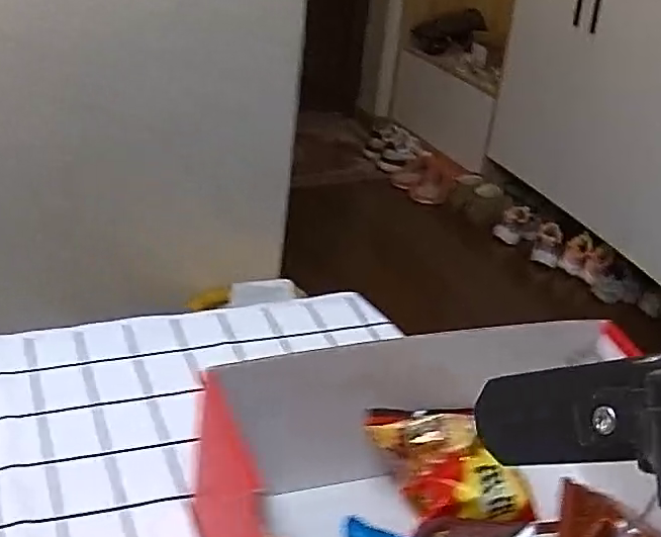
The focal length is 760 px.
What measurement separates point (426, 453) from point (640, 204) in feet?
6.334

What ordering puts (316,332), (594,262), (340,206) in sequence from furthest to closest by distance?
(340,206) → (594,262) → (316,332)

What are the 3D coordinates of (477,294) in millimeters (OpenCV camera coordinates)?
(441, 68, 2239)

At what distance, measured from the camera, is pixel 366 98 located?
3250 mm

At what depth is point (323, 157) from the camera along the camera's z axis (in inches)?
114.98

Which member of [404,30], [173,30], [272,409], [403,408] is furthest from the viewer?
[404,30]

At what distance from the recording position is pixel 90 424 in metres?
0.481

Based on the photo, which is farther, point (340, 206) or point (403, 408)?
point (340, 206)

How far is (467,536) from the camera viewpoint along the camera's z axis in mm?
420

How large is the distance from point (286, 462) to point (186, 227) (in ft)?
3.206

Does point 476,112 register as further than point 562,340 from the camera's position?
Yes

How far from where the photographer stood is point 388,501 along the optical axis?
0.464 meters

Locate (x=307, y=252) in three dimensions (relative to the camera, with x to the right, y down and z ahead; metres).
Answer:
(-0.068, -0.049, 2.294)

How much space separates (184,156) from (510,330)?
93.5 cm

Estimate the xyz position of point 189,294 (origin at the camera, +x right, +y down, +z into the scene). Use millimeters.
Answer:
(-272, 50, 1449)

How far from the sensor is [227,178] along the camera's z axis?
53.56 inches

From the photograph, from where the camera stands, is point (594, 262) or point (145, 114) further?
point (594, 262)

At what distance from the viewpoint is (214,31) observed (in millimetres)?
1206

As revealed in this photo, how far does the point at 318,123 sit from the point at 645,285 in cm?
150.9

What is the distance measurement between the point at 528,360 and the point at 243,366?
0.197 metres

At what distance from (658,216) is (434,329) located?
760mm

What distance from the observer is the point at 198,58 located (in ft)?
3.993

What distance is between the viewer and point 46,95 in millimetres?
1119
